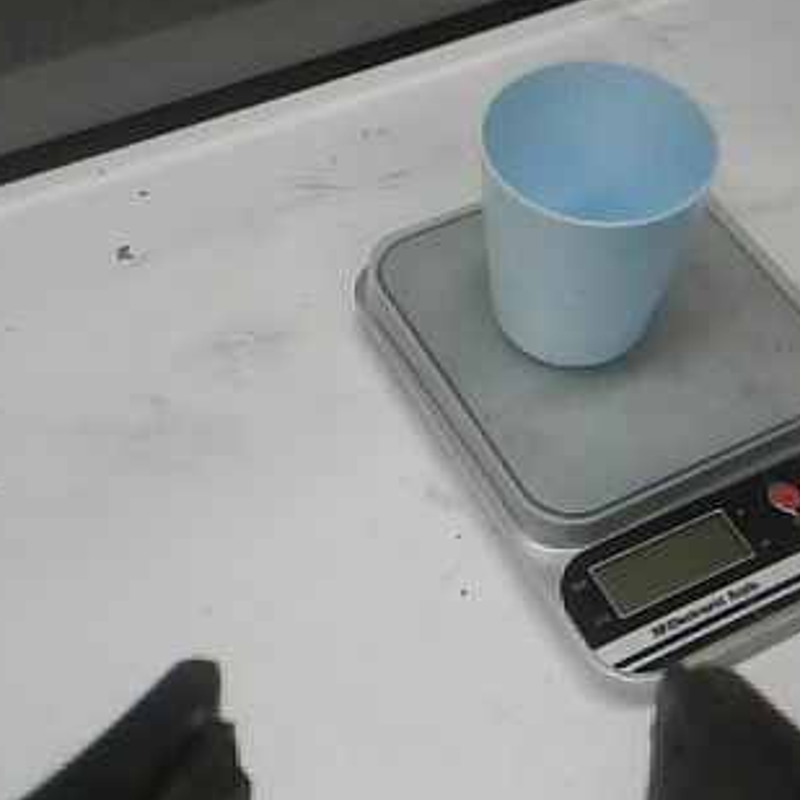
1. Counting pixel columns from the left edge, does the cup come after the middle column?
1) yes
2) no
1
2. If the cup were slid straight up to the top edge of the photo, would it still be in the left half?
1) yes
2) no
2
